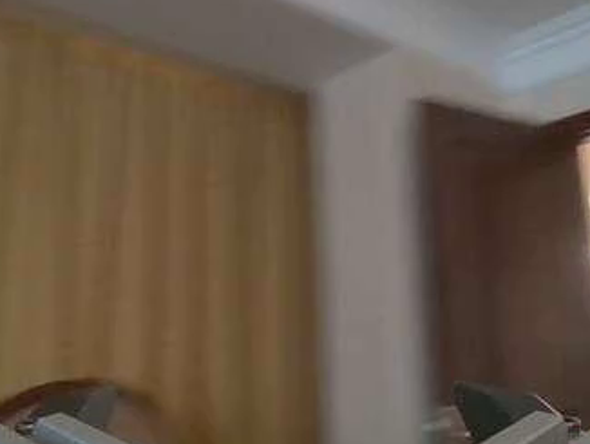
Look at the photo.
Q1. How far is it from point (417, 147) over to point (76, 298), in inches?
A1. 41.4 inches.

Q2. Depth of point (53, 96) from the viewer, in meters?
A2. 2.033 meters.

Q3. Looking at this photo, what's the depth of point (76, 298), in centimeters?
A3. 196.2 centimeters.

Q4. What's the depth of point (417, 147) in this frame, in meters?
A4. 2.057 meters.

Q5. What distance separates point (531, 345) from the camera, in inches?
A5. 84.4 inches.

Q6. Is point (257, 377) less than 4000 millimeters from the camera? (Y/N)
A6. Y.

